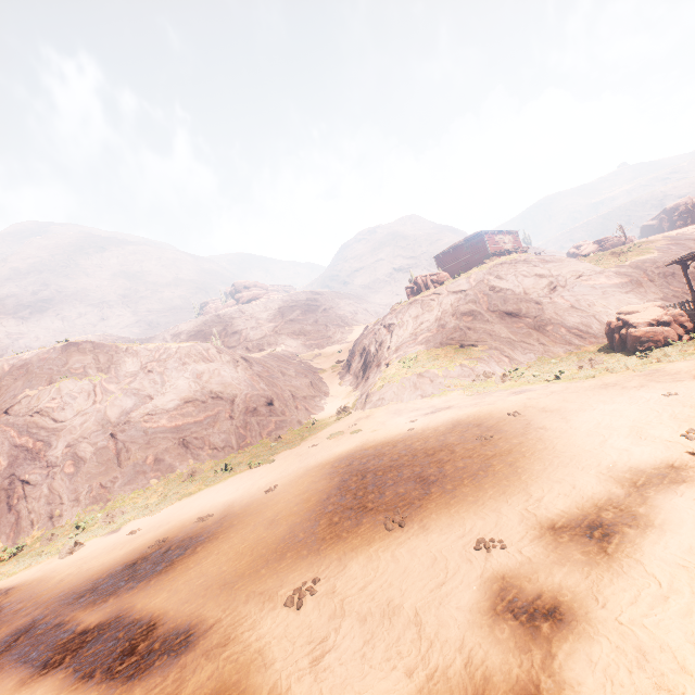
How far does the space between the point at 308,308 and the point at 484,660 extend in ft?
203

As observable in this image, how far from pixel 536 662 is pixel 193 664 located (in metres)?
5.27

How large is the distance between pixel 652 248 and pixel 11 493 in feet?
175

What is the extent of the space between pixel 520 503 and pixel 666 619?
3395 mm

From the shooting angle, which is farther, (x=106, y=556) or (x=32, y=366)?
(x=32, y=366)

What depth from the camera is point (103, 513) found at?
59.1ft

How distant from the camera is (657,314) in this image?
1639 centimetres

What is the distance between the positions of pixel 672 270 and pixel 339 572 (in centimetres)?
3643

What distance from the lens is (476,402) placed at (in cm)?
1738

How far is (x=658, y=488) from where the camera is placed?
632 cm

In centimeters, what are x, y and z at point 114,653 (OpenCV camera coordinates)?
(-449, 589, 669)

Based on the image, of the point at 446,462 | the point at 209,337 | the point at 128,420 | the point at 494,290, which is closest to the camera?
the point at 446,462

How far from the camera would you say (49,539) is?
643 inches

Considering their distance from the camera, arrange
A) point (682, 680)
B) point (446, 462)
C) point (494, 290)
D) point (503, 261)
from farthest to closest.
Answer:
point (503, 261), point (494, 290), point (446, 462), point (682, 680)

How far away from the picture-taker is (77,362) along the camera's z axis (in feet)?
95.2

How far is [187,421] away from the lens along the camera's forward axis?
24469mm

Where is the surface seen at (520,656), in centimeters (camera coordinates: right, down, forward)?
(197, 352, 396)

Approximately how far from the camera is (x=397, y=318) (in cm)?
3362

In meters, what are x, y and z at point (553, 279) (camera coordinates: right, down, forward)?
(16.09, -5.31, 27.17)

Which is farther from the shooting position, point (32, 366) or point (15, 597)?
point (32, 366)

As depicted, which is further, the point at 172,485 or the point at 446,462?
the point at 172,485

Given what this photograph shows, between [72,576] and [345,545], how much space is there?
999cm

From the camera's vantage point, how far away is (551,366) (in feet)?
66.3
